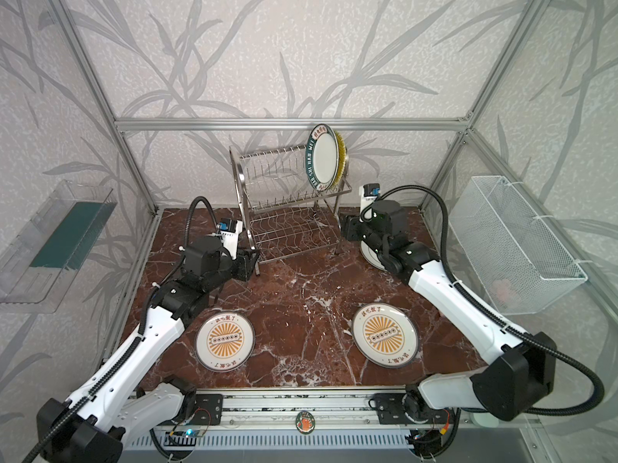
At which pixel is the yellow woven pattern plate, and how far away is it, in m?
(343, 163), 0.808 m
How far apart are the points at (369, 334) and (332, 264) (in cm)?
27.6
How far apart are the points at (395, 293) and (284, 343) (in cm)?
42.1
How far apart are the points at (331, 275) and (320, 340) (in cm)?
24.4
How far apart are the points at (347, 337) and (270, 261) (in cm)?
34.4
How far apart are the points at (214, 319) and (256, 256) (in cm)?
31.7
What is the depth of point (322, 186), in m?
0.888
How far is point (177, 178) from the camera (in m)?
1.169
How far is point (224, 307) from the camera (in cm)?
94.7
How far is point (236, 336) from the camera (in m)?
0.875
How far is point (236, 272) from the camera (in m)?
0.658
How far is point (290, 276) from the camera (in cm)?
102.0
